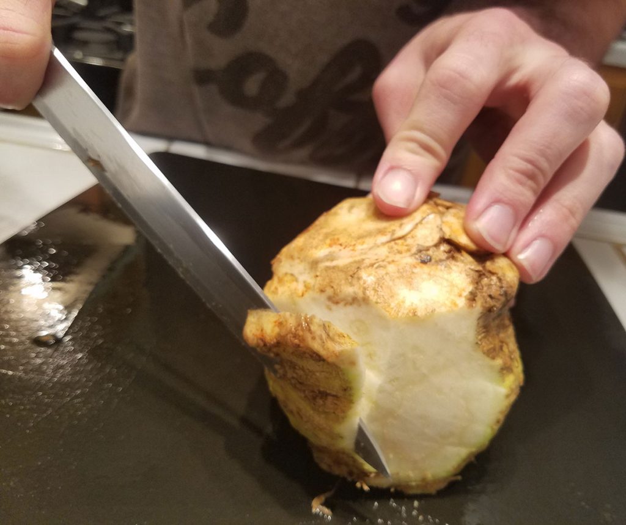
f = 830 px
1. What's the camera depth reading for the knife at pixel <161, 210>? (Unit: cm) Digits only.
29
